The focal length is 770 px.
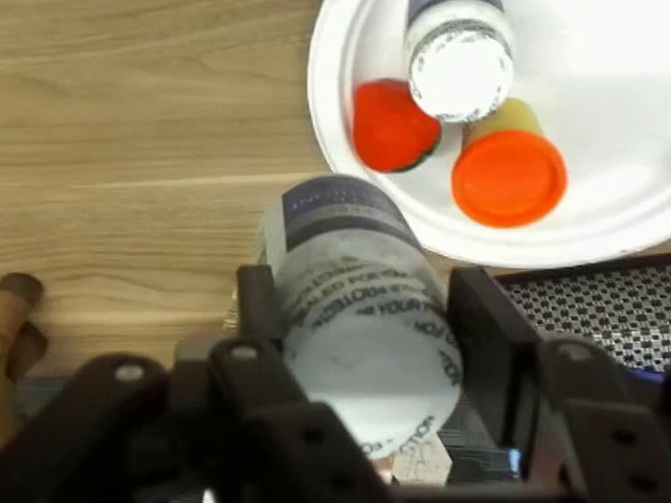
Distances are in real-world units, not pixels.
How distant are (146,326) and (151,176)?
129 millimetres

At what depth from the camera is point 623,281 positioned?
1.440ft

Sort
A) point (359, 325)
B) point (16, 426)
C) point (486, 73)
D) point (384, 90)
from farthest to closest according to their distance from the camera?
point (16, 426) → point (384, 90) → point (486, 73) → point (359, 325)

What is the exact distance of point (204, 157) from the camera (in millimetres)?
441

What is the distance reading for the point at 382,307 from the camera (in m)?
0.155

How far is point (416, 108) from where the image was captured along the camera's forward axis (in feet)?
1.207

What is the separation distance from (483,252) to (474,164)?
0.302 feet

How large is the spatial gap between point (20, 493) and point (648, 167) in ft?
1.269

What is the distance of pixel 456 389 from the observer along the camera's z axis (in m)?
0.163

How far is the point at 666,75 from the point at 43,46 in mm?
319

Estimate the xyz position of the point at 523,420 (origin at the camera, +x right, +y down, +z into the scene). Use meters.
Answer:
(0.031, 0.029, 0.138)

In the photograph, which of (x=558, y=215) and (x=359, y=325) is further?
(x=558, y=215)

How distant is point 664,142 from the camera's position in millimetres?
407

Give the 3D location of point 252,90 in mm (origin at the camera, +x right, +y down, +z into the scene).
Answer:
(-45, -88, 412)

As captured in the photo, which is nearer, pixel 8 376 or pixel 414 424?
pixel 414 424

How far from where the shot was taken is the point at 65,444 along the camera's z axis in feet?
0.323

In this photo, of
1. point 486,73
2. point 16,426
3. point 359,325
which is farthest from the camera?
point 16,426

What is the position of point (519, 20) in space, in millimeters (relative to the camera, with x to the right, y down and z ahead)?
(86, -110, 376)

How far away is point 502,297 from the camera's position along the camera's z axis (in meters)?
0.155

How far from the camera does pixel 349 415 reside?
162 millimetres

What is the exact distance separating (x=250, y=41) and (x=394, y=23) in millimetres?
75

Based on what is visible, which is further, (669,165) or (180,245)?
(180,245)

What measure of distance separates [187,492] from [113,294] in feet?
1.366
